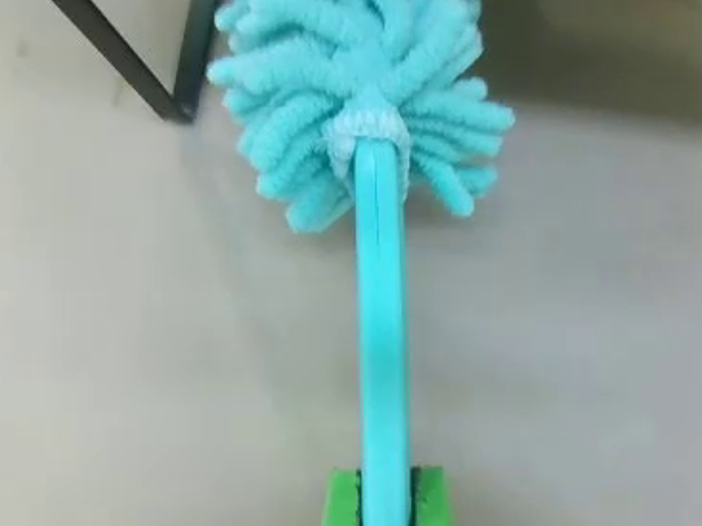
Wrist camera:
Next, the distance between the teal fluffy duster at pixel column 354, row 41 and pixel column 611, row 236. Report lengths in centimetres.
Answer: 14.9 cm.
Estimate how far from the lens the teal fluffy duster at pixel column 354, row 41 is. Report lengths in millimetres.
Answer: 142 mm.
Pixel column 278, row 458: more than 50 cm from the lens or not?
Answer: No.
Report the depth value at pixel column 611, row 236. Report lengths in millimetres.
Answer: 249 mm.
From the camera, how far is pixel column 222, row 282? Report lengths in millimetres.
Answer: 260 mm.
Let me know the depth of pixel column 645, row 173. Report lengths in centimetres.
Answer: 25.2 cm.
